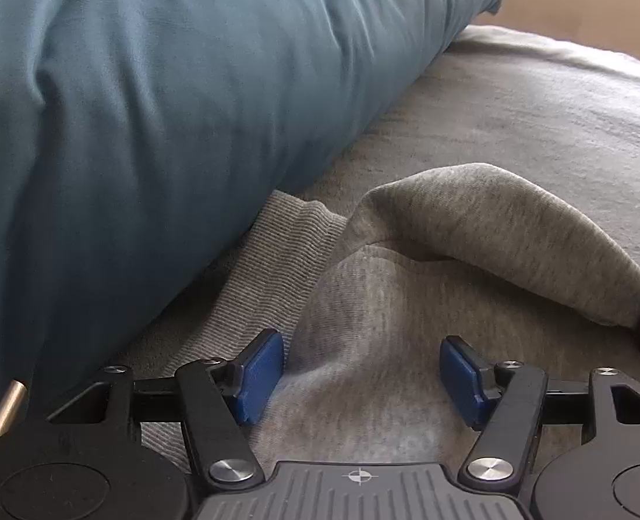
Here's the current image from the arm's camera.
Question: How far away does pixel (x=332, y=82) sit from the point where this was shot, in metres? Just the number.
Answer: 0.202

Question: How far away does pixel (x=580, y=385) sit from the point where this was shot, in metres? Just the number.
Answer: 0.087

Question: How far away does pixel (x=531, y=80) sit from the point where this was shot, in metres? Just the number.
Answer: 0.377

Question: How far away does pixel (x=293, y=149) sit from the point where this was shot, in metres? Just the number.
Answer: 0.188

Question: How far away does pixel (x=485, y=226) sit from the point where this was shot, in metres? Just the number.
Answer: 0.153

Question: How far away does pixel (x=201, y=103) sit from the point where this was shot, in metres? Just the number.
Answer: 0.142

